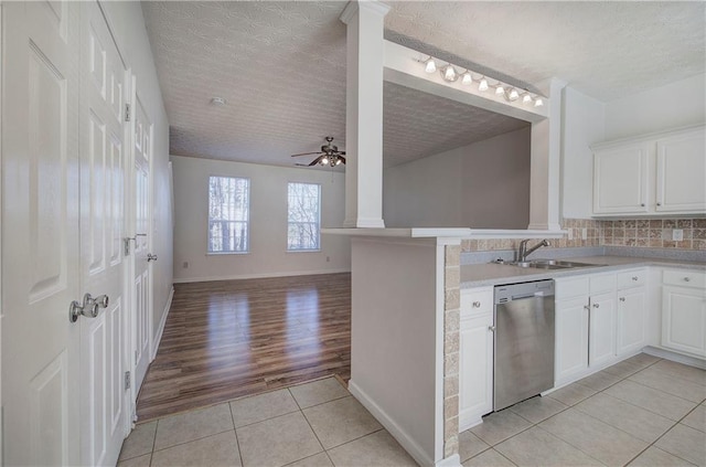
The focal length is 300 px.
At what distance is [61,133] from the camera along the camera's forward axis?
83cm

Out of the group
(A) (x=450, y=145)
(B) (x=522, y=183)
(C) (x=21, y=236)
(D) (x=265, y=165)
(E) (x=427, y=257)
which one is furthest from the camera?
(D) (x=265, y=165)

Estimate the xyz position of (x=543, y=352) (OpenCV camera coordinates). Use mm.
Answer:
(1246, 780, 1956)

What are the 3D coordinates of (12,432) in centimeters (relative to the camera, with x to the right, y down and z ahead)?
(-68, 40, 60)

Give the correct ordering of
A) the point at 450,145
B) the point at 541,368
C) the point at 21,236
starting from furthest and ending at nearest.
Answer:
1. the point at 450,145
2. the point at 541,368
3. the point at 21,236

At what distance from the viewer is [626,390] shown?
2.15m

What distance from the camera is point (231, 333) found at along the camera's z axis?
324 cm

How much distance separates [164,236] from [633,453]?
4441 millimetres

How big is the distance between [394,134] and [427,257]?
11.6 feet

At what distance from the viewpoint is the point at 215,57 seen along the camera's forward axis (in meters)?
2.46

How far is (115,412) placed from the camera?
1404mm

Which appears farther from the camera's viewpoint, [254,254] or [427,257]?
[254,254]

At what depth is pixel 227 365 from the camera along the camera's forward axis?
2.51m

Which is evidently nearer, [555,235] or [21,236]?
[21,236]

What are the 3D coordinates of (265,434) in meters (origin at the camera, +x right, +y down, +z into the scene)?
(-0.50, 1.14, 1.69)

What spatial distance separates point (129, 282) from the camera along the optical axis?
165 centimetres

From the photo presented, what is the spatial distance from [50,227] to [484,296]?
6.02ft

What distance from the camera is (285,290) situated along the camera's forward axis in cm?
543

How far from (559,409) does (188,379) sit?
103 inches

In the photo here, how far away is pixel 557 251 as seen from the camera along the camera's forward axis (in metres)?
3.02

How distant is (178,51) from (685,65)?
14.0 ft

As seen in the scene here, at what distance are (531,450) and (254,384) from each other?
5.89 feet

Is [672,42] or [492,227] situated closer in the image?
[672,42]
